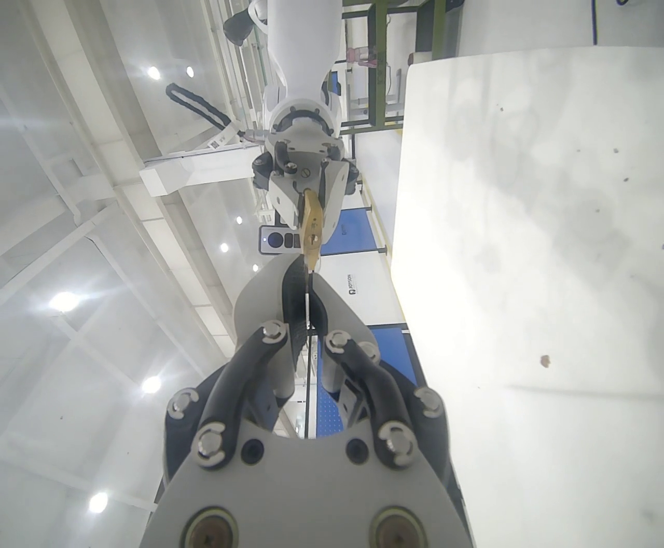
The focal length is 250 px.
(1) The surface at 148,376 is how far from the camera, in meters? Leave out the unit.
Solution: 3.53
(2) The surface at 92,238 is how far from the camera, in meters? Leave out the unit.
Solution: 2.89
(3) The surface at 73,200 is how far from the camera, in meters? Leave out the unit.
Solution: 2.82
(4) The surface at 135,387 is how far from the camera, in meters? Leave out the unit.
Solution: 3.32
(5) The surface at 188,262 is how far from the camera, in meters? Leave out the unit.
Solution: 3.91
